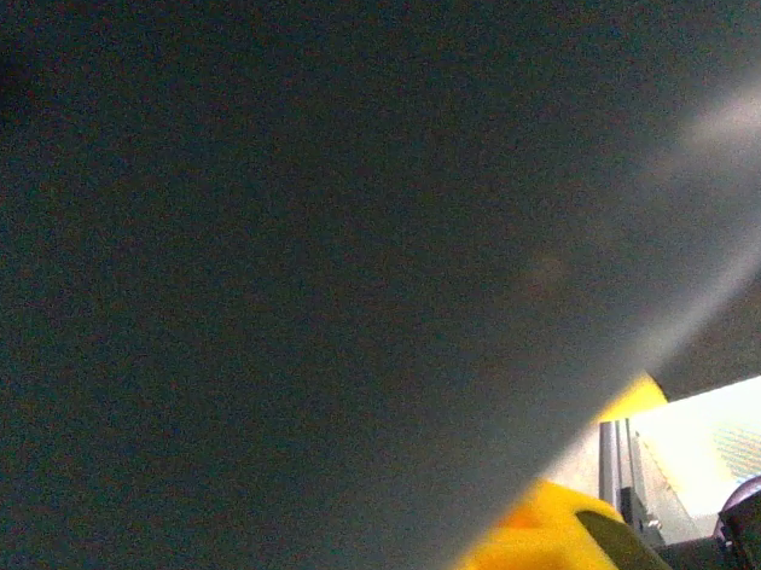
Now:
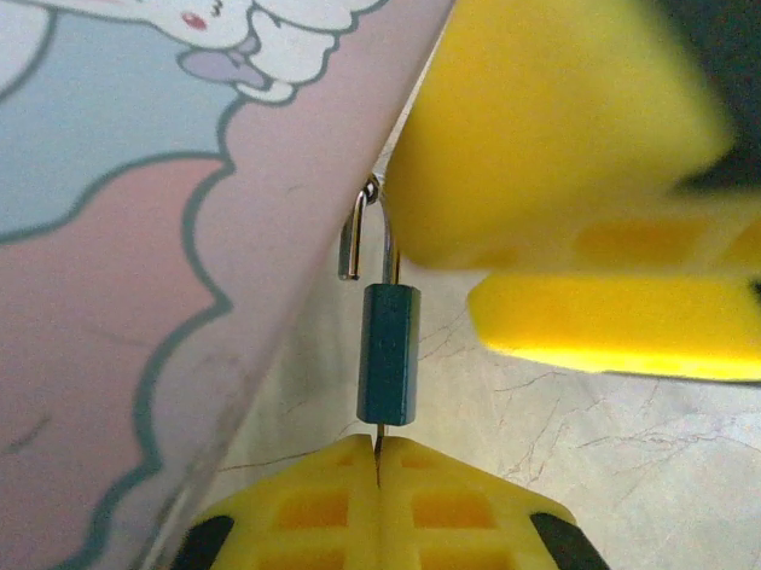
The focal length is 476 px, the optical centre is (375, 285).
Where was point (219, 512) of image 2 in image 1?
on the gripper
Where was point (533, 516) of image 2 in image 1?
on the gripper
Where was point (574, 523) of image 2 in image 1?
on the gripper
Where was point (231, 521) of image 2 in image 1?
on the gripper
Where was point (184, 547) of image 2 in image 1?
on the gripper
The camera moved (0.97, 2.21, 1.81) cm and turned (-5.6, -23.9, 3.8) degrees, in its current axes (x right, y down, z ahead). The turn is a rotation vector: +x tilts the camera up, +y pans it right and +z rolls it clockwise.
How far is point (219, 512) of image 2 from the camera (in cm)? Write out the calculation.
Same point in image 1: it moves with the camera, so can't triangulate
Depth: about 6.5 cm
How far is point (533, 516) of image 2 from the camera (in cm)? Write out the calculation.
Same point in image 1: it moves with the camera, so can't triangulate
Depth: about 6.3 cm
